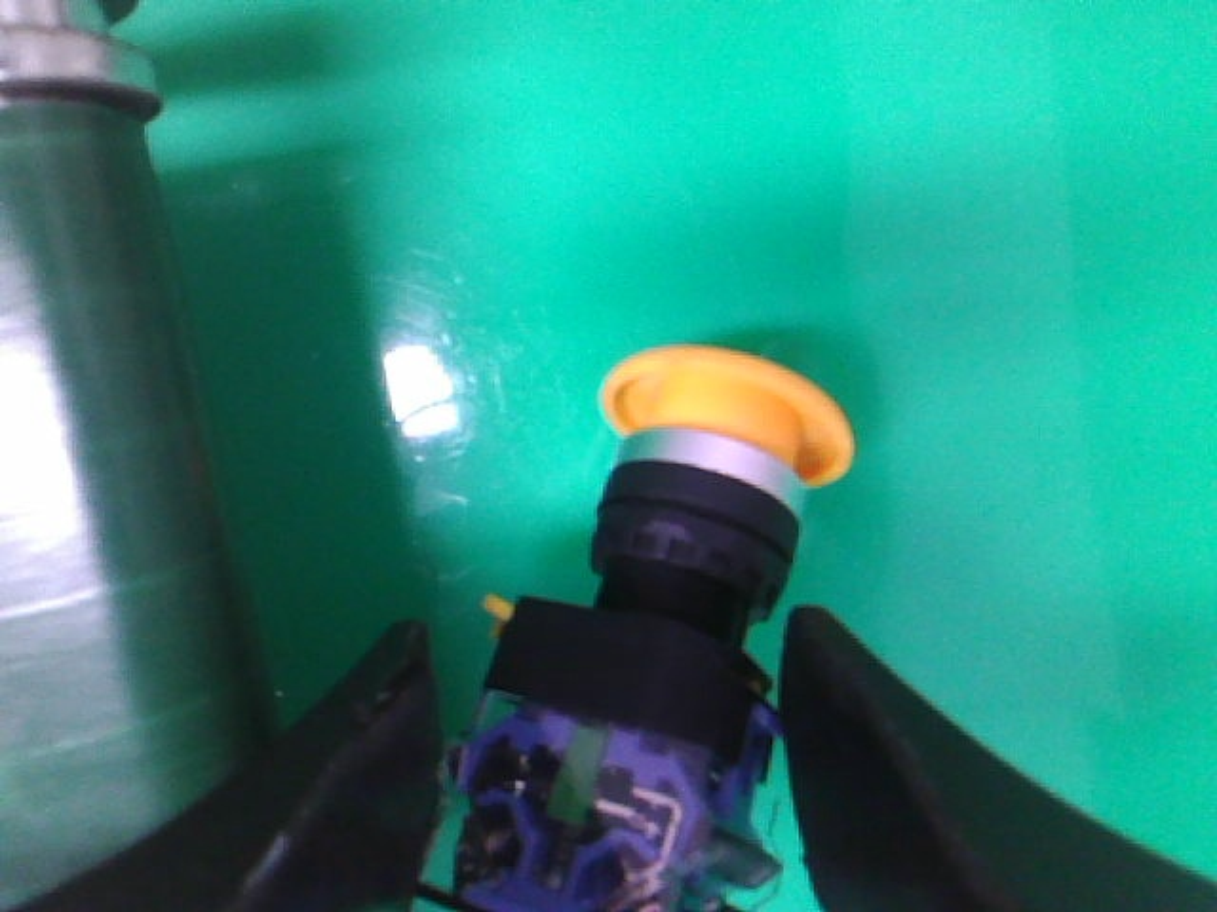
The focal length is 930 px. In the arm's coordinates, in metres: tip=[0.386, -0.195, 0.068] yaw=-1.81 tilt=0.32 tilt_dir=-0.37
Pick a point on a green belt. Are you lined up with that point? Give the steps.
Green belt: pixel (951, 228)
Spot straight below the gripper: (626, 691)
Error right in the image ≈ 0.064 m
Error up in the image ≈ 0.066 m
Image right, in the arm's axes = (cos(yaw), sin(yaw)) = (cos(-1.81), sin(-1.81)) = (-0.237, -0.972)
Image up, in the arm's axes = (-sin(yaw), cos(yaw)) = (0.972, -0.237)
Move = error right × image right + error up × image up = 0.064 × (-0.237, -0.972) + 0.066 × (0.972, -0.237) = (0.049, -0.078) m
Goal = tip + move = (0.386, -0.195) + (0.049, -0.078) = (0.435, -0.273) m
Distance to move = √(0.049² + (-0.078)²) = 0.092 m
Lined up (within 0.02 m)? 0.092 ≥ 0.02, so no
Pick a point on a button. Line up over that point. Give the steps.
Button: pixel (695, 551)
Spot straight below the gripper: (626, 691)
Error right in the image ≈ 0.009 m
Error up in the image ≈ 0.017 m
Image right, in the arm's axes = (cos(yaw), sin(yaw)) = (cos(-1.81), sin(-1.81)) = (-0.237, -0.972)
Image up, in the arm's axes = (-sin(yaw), cos(yaw)) = (0.972, -0.237)
Move = error right × image right + error up × image up = 0.009 × (-0.237, -0.972) + 0.017 × (0.972, -0.237) = (0.014, -0.013) m
Goal = tip + move = (0.386, -0.195) + (0.014, -0.013) = (0.400, -0.208) m
Distance to move = √(0.014² + (-0.013)²) = 0.019 m
Lined up before moving (within 0.02 m)? 0.019 < 0.02, so yes
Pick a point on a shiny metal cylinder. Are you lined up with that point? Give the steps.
Shiny metal cylinder: pixel (96, 477)
Spot straight below the gripper: (626, 691)
Error right in the image ≈ -0.055 m
Error up in the image ≈ 0.029 m
Image right, in the arm's axes = (cos(yaw), sin(yaw)) = (cos(-1.81), sin(-1.81)) = (-0.237, -0.972)
Image up, in the arm's axes = (-sin(yaw), cos(yaw)) = (0.972, -0.237)
Move = error right × image right + error up × image up = -0.055 × (-0.237, -0.972) + 0.029 × (0.972, -0.237) = (0.041, 0.047) m
Goal = tip + move = (0.386, -0.195) + (0.041, 0.047) = (0.427, -0.148) m
Distance to move = √(0.041² + 0.047²) = 0.062 m
Lined up (within 0.02 m)? 0.062 ≥ 0.02, so no
